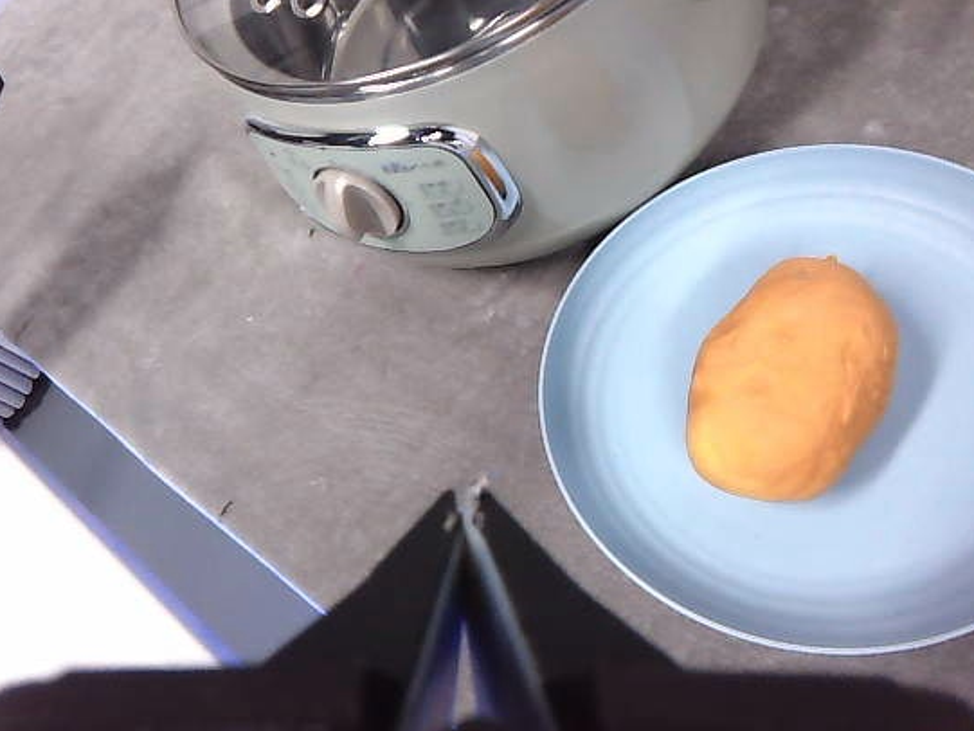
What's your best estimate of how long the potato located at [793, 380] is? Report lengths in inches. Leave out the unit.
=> 3.4
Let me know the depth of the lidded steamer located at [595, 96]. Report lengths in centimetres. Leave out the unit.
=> 29.9
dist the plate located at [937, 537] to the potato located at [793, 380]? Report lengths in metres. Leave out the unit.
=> 0.076
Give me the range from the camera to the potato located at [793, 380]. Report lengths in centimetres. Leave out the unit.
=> 26.4
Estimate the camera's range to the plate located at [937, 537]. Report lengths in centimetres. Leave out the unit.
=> 27.5
